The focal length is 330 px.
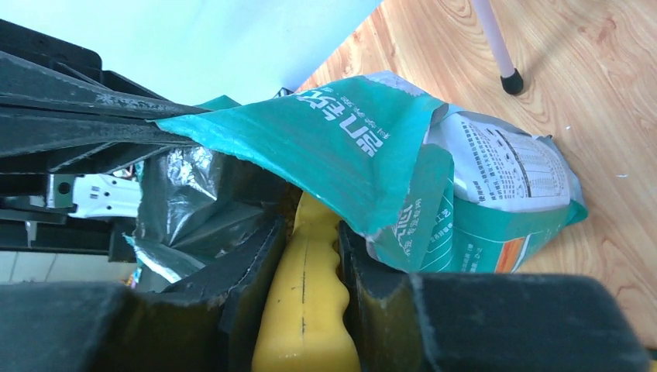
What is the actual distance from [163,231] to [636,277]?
35.5 cm

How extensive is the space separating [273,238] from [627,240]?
32.1cm

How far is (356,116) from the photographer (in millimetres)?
138

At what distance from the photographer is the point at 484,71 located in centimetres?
40.5

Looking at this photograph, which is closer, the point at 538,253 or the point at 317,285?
the point at 317,285

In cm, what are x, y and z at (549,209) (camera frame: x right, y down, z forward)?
(15.8, 1.8, 23.1)

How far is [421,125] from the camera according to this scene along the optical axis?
147 millimetres

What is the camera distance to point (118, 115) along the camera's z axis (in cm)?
12.1

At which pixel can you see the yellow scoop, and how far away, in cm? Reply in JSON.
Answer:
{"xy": [304, 294], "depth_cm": 8.1}

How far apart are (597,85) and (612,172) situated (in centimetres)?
8.7

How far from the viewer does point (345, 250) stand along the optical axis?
103mm

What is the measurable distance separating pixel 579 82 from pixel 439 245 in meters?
0.28

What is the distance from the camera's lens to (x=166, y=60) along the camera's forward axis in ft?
2.08

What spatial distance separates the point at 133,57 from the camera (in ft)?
2.02

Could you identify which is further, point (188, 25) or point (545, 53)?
point (188, 25)

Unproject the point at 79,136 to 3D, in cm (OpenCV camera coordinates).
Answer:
(-8.7, -1.7, 11.6)

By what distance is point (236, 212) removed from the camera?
14.5cm
